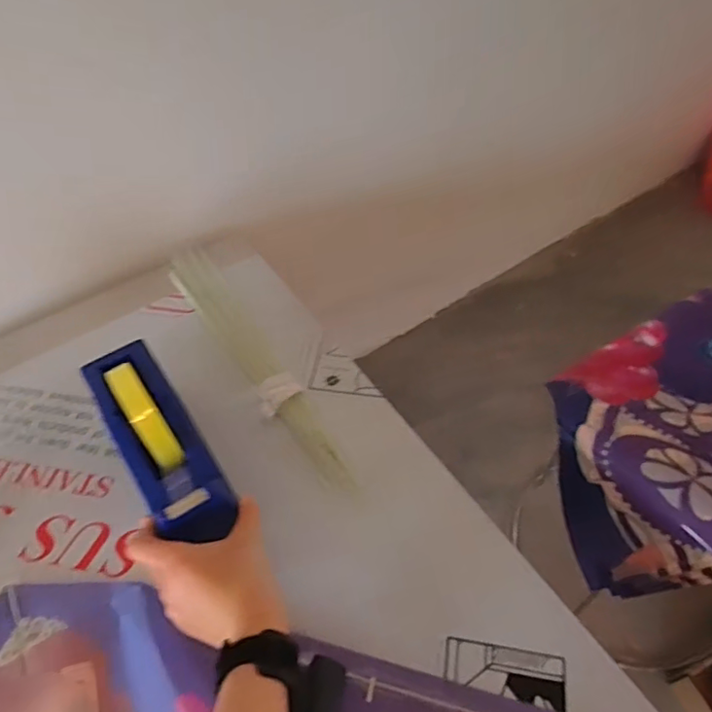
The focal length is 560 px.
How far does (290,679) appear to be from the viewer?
366 millimetres

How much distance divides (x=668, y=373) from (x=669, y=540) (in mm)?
254

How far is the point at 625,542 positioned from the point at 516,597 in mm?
202

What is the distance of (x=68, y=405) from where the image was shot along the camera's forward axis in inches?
24.44

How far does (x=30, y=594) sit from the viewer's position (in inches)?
19.54

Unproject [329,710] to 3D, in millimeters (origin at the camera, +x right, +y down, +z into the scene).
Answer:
(-19, 247, 392)

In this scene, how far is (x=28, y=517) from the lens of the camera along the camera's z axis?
54.5cm

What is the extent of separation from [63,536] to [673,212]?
1.622 meters

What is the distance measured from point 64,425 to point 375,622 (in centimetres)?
38.4

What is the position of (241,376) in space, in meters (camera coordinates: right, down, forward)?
(-0.125, 0.023, 0.614)

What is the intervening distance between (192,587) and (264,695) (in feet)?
0.336

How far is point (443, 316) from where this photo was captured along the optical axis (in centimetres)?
130.3

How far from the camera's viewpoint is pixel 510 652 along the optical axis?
45.0cm

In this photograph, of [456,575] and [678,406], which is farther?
[678,406]

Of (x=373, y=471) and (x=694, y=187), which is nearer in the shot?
(x=373, y=471)

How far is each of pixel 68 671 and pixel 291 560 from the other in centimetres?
20.6

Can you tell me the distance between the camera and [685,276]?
146.8 cm

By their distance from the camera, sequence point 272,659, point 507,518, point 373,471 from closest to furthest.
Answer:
1. point 272,659
2. point 373,471
3. point 507,518

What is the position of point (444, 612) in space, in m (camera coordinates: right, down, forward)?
(0.079, 0.230, 0.505)

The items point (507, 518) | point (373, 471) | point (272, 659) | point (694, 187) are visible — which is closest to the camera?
point (272, 659)

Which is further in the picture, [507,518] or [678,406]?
[507,518]

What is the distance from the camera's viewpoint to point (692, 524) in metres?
0.546

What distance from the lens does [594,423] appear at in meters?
0.612
